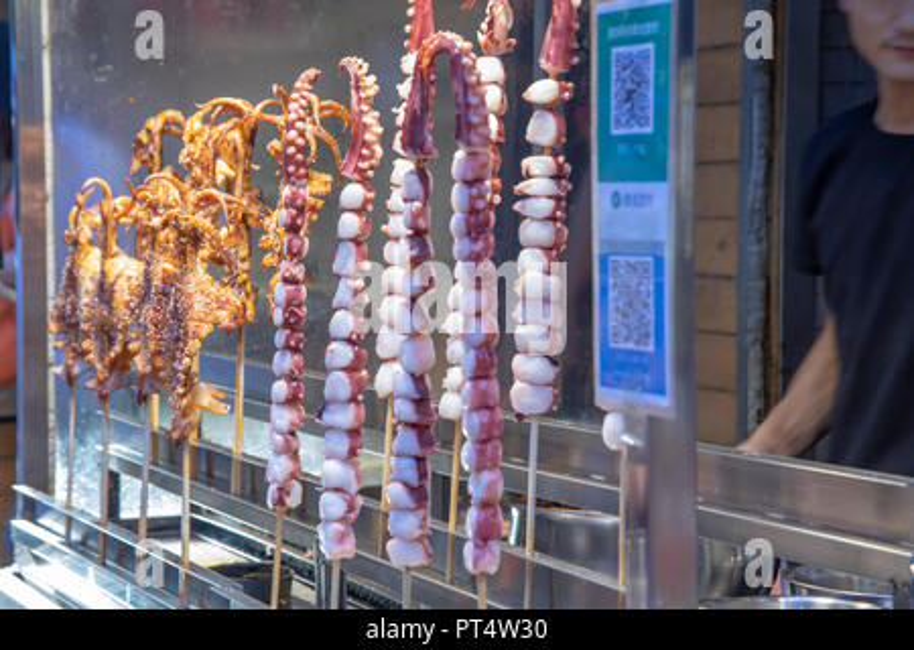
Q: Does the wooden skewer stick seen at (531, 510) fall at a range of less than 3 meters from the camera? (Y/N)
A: Y
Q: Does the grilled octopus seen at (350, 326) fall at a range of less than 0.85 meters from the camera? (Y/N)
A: N
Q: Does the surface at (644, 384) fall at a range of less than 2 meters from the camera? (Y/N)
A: Y
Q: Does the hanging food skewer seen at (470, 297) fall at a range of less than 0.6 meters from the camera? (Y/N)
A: N
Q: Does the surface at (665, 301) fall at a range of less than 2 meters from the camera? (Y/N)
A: Y
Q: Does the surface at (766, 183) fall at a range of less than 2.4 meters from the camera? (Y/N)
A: Y
